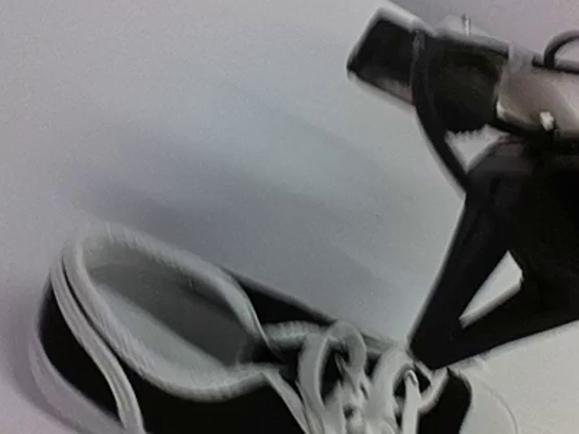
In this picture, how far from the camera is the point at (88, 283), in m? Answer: About 0.152m from the camera.
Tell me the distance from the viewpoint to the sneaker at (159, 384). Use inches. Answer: Maybe 6.3in.
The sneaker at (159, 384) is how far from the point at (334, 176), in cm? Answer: My estimate is 22.0cm.
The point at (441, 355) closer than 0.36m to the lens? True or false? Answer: True.
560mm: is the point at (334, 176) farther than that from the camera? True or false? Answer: False.
